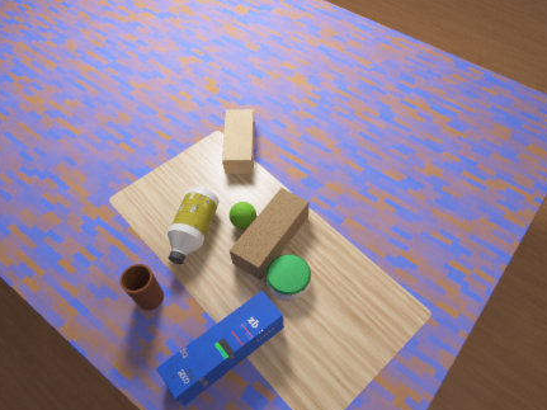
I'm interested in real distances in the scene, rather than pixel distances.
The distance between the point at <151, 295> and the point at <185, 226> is 142 mm.
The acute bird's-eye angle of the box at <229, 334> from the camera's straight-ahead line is 56 deg.
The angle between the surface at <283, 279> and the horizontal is 0 deg.
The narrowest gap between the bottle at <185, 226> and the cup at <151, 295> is 46 mm.
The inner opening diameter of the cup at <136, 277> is 48 mm.
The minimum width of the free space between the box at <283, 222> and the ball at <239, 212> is 10 mm.
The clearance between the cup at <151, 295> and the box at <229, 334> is 122 mm.
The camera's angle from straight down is 35 deg.
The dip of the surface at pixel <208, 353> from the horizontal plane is 0 deg.
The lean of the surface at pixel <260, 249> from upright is 89 deg.
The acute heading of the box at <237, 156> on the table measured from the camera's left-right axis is 90 deg.
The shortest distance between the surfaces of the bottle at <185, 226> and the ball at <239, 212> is 29 mm.
